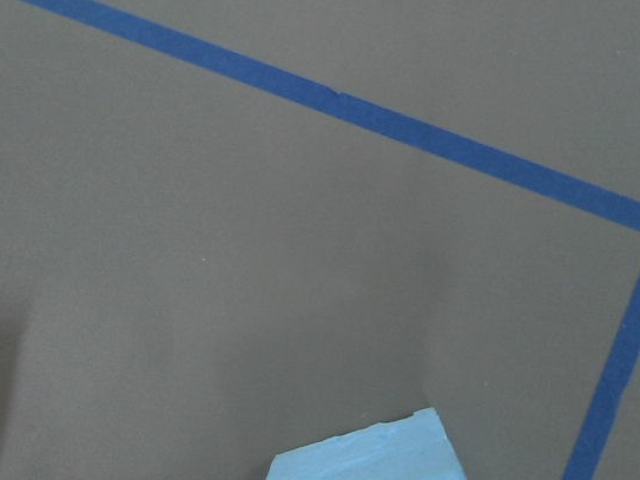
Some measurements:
Find the depth of the surface at x=419, y=221. Answer in centimeters. Roughly is fine. Answer: 20
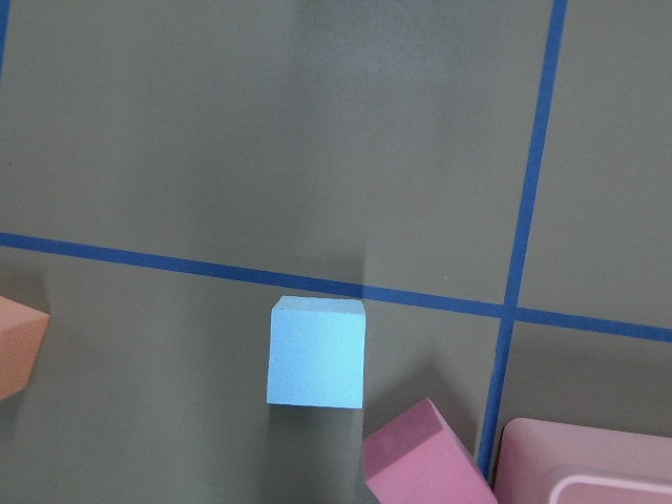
Find the depth of the surface at x=305, y=418. Answer in centimeters. Roughly is fine. Answer: 37
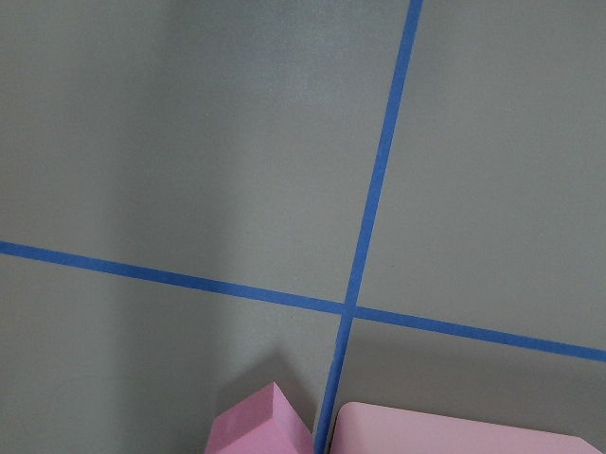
Find the depth of the surface at x=79, y=307. Answer in centimeters. Roughly is fine. Answer: 36
